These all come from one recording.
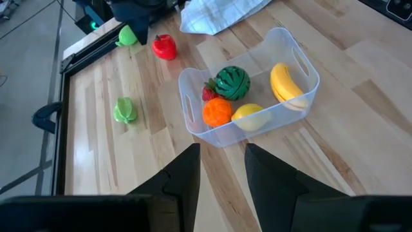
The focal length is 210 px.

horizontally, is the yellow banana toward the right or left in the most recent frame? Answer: right
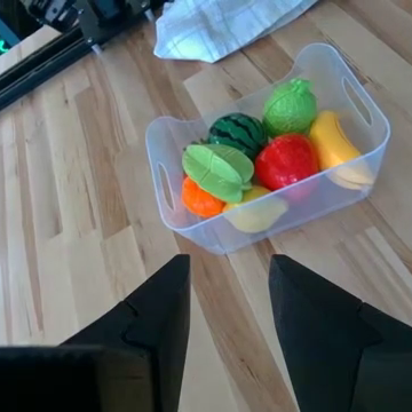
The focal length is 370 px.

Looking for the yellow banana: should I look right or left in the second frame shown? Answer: right
